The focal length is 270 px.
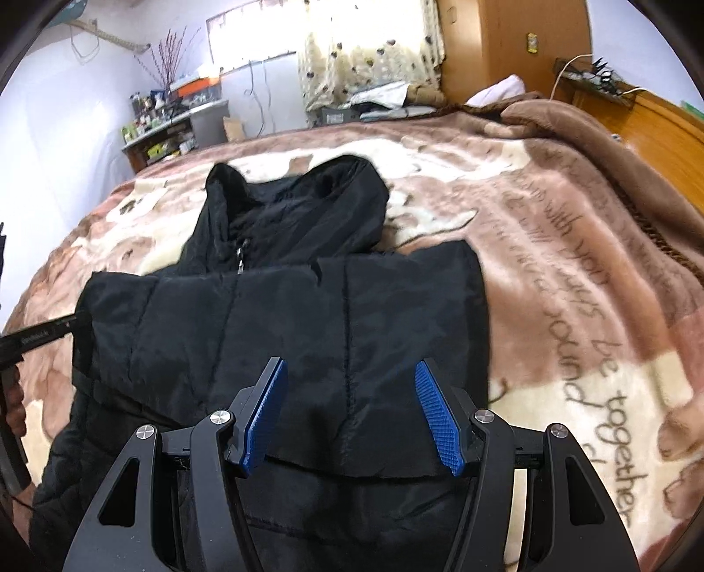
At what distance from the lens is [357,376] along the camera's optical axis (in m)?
0.180

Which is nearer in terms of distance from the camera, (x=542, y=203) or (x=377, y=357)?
(x=377, y=357)

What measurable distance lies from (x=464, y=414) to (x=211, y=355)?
183mm

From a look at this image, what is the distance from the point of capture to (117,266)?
1.384ft

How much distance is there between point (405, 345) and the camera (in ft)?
0.620

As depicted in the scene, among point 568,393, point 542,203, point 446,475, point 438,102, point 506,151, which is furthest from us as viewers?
point 438,102

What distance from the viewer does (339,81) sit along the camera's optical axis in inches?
50.47

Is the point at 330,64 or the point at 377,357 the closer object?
the point at 377,357

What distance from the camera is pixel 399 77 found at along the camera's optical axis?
1287 mm

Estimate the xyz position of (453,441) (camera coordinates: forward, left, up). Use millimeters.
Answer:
(69, -31, -44)

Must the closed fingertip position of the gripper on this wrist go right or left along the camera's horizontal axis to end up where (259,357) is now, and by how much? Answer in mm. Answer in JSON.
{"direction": "left", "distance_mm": 67}

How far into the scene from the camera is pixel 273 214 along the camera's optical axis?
0.339m

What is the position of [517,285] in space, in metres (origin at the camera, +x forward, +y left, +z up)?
(0.261, -0.186, 0.011)

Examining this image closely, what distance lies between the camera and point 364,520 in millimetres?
131

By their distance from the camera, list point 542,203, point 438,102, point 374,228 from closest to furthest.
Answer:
point 374,228 → point 542,203 → point 438,102

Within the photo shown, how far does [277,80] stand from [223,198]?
5.414ft

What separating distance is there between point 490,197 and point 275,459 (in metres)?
0.490

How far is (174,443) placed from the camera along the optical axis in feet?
0.207

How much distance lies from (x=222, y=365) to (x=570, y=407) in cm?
30.4

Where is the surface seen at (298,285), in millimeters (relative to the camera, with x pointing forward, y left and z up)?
(221, 42, 8)

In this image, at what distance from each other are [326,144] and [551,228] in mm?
657

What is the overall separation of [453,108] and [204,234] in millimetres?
967

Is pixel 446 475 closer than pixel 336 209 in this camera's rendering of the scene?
Yes

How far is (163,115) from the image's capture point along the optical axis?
4.192ft

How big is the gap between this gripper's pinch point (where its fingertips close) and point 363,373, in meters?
0.055

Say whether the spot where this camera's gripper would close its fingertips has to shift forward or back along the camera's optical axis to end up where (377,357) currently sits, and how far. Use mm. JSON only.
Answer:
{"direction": "forward", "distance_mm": 57}

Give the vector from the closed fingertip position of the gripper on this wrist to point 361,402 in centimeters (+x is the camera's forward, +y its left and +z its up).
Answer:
(3.9, -0.6, -3.4)
